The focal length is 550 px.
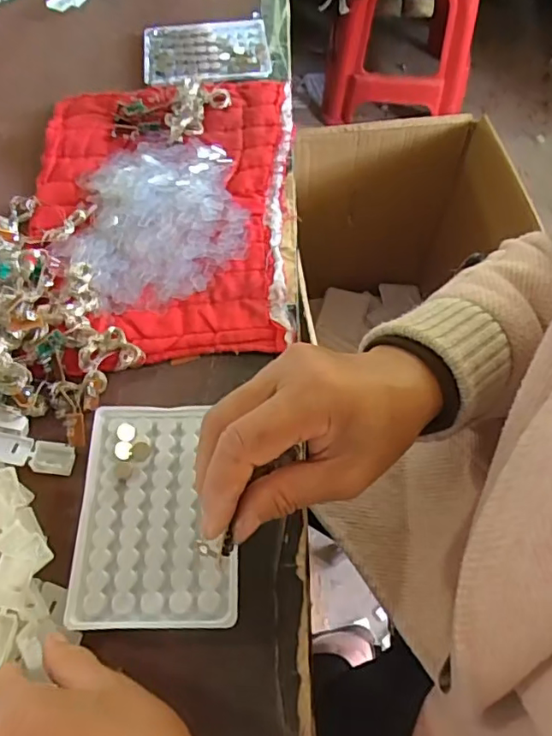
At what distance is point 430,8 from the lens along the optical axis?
151.1cm

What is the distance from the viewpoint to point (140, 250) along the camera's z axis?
43.9 cm

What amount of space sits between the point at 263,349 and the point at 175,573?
16.6cm

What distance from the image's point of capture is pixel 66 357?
1.293 feet

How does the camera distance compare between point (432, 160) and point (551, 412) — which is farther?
point (432, 160)

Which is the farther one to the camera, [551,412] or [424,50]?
[424,50]

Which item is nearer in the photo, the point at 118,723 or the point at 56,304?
the point at 118,723

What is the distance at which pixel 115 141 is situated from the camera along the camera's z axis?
49.9 centimetres

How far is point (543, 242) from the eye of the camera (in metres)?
0.371

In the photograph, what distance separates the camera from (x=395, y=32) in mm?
1564

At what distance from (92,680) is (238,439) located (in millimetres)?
136

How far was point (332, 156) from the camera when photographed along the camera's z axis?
0.858 meters

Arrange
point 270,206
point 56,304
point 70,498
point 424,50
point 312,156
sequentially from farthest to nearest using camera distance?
point 424,50, point 312,156, point 270,206, point 56,304, point 70,498

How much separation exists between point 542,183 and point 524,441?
1.564m

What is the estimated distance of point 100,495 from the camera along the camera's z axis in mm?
337

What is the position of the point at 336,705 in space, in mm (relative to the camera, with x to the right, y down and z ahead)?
(54, 302, 505)

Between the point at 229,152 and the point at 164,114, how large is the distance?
7.7 centimetres

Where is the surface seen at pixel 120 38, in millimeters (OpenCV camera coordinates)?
(-180, -381, 610)

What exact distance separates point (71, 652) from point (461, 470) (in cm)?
29.4

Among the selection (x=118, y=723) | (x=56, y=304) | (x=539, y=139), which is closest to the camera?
(x=118, y=723)

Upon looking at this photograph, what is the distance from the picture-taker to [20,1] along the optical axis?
624 millimetres

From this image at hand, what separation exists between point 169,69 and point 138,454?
423 millimetres

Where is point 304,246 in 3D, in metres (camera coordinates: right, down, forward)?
(0.053, -0.232, 1.030)
